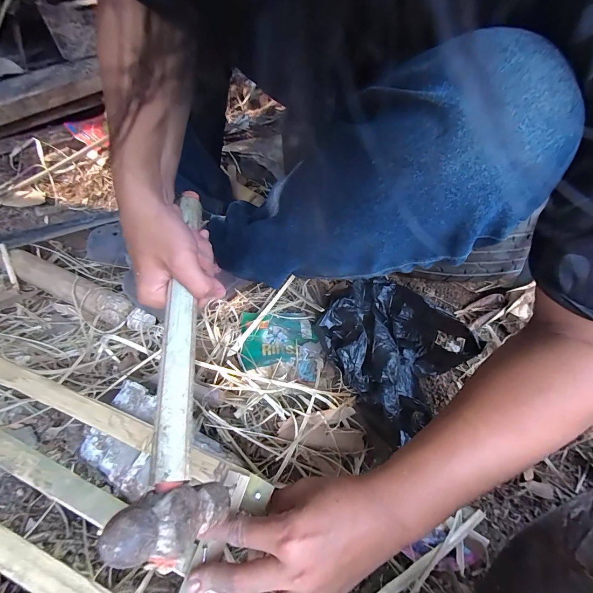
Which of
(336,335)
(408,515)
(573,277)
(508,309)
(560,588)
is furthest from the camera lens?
(508,309)

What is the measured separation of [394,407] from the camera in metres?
0.336

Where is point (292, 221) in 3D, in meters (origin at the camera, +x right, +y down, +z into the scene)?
(-0.003, -0.061, 0.254)

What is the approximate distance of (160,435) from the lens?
0.205 m

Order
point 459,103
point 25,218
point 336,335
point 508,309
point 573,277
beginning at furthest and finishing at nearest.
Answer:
point 25,218, point 508,309, point 336,335, point 573,277, point 459,103

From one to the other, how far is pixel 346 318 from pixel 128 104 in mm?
329

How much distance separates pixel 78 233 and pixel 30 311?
18.2cm

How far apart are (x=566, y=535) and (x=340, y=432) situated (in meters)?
0.202

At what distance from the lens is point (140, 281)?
25.9 cm

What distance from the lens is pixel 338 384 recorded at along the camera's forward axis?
0.400 metres

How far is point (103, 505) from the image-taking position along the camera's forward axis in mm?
272

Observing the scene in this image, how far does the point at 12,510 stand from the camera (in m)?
0.345

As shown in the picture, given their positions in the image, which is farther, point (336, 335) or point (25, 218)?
point (25, 218)

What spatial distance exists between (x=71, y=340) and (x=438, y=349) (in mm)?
526

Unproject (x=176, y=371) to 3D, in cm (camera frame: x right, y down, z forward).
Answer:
(-8.7, 5.5, 22.7)

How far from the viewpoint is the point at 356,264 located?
0.245 meters

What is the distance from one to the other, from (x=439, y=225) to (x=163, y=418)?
0.701 feet

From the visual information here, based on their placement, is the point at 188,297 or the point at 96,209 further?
the point at 96,209

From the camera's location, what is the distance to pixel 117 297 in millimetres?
469

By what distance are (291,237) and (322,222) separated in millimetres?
37

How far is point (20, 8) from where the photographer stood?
692mm

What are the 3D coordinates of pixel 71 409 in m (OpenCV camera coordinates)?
(-0.223, 0.112, 0.311)

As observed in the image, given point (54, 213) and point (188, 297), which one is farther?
point (54, 213)
